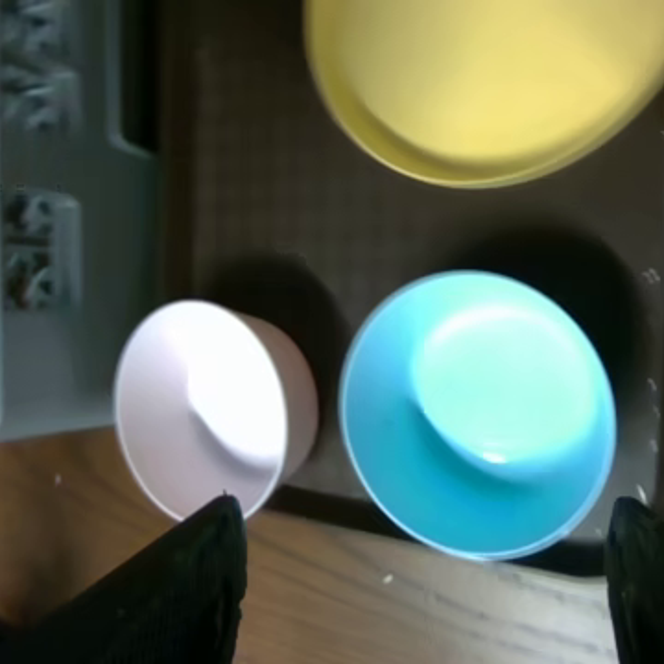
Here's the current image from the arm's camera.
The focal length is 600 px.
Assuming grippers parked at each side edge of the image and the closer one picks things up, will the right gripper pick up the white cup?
no

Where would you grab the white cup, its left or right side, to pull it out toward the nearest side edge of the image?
left

